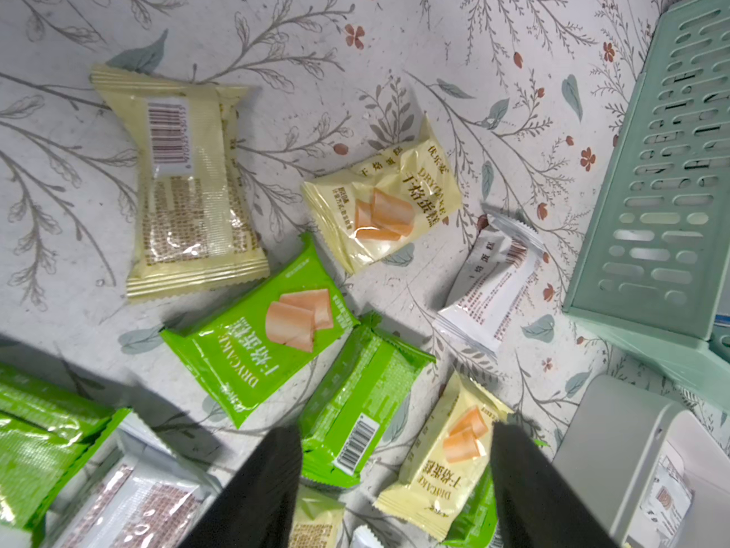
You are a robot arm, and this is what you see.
how to center the jaws on the pale yellow packet at (441, 473)? left or right, up or down, how much
In cm, please. Round it. Leave out the unit. Positive means right and up.
Answer:
(+3, -13)
How far ahead of the fingertips, along the approach axis, is the pale yellow packet at (441, 473), in cm? Round it. Leave out the unit.
Answer:
7
